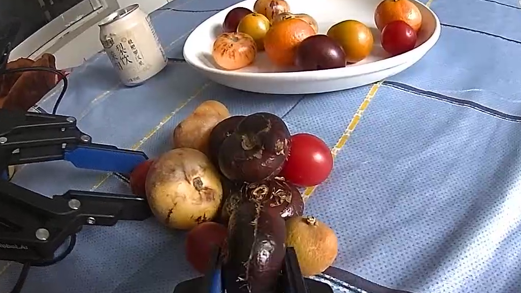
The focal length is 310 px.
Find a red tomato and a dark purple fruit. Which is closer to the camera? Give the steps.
Red tomato: pixel (310, 162), depth ~ 16.9 cm
Dark purple fruit: pixel (256, 233), depth ~ 10.7 cm
Compare the depths: 10.7 < 16.9
Closer: dark purple fruit
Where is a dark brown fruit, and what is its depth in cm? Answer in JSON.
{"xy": [318, 52], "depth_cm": 21.6}
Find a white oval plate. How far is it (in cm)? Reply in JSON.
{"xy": [332, 4], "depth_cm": 34.7}
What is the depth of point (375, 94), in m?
0.23
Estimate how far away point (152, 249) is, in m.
0.18
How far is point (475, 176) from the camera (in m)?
0.15
